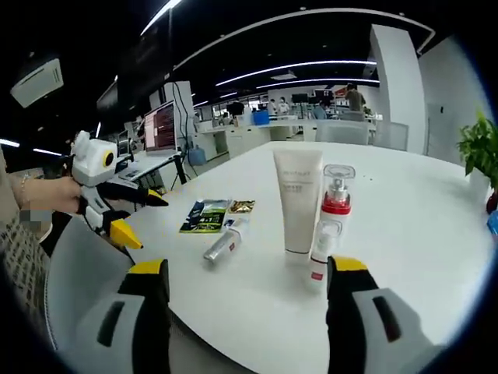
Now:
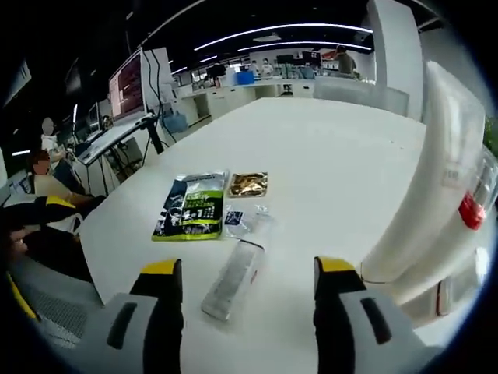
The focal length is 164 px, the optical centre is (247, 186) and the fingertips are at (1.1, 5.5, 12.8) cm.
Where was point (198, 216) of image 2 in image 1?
[209, 221]
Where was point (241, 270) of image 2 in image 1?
[225, 240]
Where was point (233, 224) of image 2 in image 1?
[228, 225]
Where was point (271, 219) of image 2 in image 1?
[249, 224]
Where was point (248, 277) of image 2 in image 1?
[228, 244]
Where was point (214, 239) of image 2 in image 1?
[216, 232]
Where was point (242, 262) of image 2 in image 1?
[226, 237]
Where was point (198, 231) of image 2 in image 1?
[208, 228]
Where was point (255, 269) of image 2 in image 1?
[233, 242]
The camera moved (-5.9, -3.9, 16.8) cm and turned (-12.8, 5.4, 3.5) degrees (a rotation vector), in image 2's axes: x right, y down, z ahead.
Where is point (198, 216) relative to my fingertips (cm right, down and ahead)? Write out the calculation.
Same point in image 1: (209, 221)
Lens distortion: small
With the camera's turn undone = (209, 221) rotated by (12.8, -5.4, -3.5) degrees = (195, 187)
Shift in y = 187 - 216 = -29 px
Pixels from centre = 187 - 186 = 1 px
Depth = (focal length * move down - pixels from centre * move ahead) / shift = (164 * (-3.9) - 1 * 16.8) / (-29) = (-639.6 - 16.8) / (-29) = -656.4 / (-29) = 22.6 cm
Right of the camera: about -7.2 cm
Down from the camera: about 4.3 cm
From the fingertips = (right, down, depth) - fingertips = (-7.2, 4.3, 22.6) - (1.1, 5.5, 12.8) = (-8.3, -1.2, 9.8) cm
Between the fingers? no
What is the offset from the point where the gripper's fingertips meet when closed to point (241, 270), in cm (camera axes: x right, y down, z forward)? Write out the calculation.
Same point in image 1: (225, 240)
Lens distortion: small
With the camera's turn undone = (225, 240) rotated by (12.8, -5.4, -3.5) degrees = (213, 204)
Shift in y = 204 - 270 = -66 px
Pixels from centre = 204 - 186 = 18 px
Depth = (focal length * move down - pixels from centre * move ahead) / shift = (164 * (-3.9) - 18 * 16.8) / (-66) = (-639.6 - 302.4) / (-66) = -942 / (-66) = 14.3 cm
Right of the camera: about -0.6 cm
Down from the camera: about 8.1 cm
From the fingertips = (right, down, depth) - fingertips = (-0.6, 8.1, 14.3) - (1.1, 5.5, 12.8) = (-1.7, 2.6, 1.5) cm
Between the fingers? no
